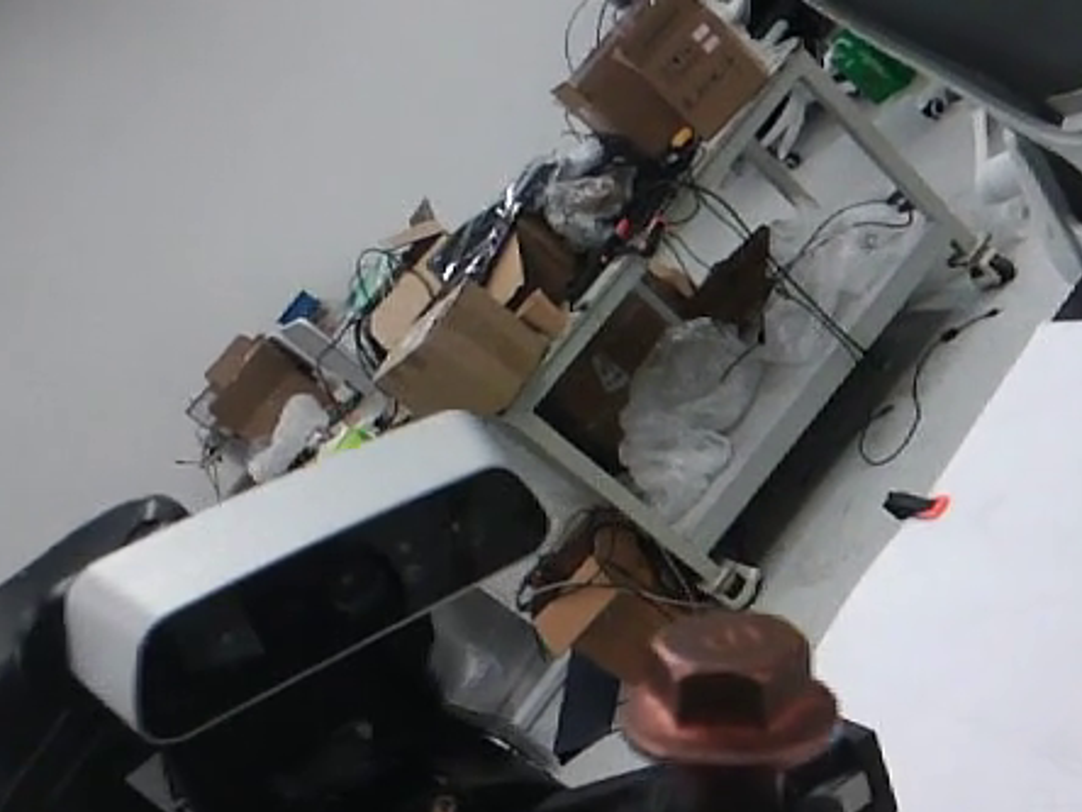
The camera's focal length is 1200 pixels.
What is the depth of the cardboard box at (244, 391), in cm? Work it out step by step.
Physical span ≈ 32.5 cm
Opposite edges: (211, 410), (298, 362)
Span in pixels = sqrt((298 - 211)^2 + (410 - 362)^2) = 99 px
Depth = focal length * physical span / span in pixels = 1200 * 32.5 / 99 = 393.9 cm
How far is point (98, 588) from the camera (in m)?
0.180
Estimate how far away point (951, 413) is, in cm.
273.3
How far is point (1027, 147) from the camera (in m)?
1.585
